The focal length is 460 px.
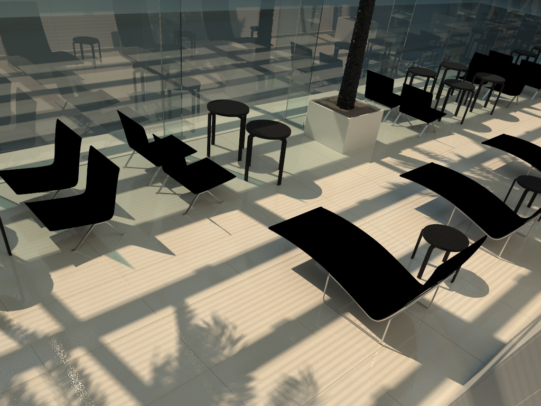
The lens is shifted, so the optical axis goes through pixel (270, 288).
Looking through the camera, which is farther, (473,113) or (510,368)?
(473,113)

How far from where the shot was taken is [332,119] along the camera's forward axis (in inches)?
325

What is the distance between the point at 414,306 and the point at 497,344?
0.94 metres

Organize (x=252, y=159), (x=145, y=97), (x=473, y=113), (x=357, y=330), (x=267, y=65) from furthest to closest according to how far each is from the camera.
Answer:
(x=473, y=113) > (x=267, y=65) > (x=252, y=159) > (x=145, y=97) > (x=357, y=330)

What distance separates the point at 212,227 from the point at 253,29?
155 inches

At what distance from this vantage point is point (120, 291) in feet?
16.1

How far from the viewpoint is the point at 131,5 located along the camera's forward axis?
6.20 meters

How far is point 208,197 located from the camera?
262 inches

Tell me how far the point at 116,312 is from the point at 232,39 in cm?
528

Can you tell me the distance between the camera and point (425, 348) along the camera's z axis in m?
4.78

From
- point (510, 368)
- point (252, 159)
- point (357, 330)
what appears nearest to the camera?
point (510, 368)

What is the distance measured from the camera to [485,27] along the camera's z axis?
12.8m

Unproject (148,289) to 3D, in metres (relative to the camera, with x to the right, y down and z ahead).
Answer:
(-1.32, 0.01, 4.98)

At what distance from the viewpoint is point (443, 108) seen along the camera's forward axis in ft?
33.6

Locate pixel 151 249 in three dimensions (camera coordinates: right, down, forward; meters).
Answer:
(-1.43, -0.48, 5.55)

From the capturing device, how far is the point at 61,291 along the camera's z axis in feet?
15.8

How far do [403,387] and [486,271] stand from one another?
254 cm

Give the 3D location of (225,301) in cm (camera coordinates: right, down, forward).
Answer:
(-48, 13, 499)

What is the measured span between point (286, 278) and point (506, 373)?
109 inches

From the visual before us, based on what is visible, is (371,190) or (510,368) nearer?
(510,368)

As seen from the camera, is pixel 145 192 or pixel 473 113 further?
pixel 473 113

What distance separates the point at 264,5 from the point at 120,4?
8.50ft

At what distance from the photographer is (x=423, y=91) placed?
9015 mm
